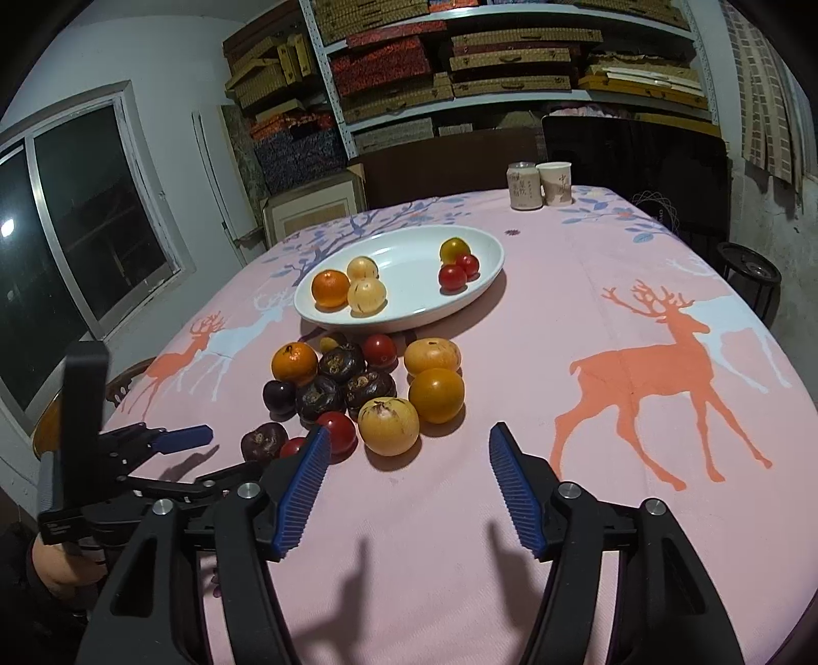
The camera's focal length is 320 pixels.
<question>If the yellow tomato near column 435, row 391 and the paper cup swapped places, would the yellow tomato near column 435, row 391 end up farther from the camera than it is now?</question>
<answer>yes</answer>
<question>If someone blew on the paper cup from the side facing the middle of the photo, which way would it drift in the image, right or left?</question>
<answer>right</answer>
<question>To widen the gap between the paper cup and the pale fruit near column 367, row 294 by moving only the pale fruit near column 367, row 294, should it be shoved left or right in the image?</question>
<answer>left</answer>
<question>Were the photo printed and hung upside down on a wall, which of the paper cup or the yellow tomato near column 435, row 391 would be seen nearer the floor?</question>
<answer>the paper cup</answer>
